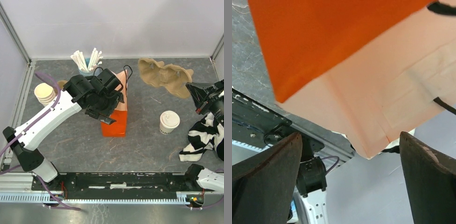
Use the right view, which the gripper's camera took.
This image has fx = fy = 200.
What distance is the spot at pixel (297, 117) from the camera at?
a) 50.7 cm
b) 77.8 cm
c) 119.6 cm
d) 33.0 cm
a) 50.7 cm
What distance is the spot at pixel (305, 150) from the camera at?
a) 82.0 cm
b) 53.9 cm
b) 53.9 cm
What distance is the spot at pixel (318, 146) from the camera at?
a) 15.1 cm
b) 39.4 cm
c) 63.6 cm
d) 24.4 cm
c) 63.6 cm
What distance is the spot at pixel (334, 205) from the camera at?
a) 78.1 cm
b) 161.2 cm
a) 78.1 cm
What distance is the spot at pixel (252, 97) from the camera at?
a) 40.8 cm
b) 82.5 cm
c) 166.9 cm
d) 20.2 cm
a) 40.8 cm
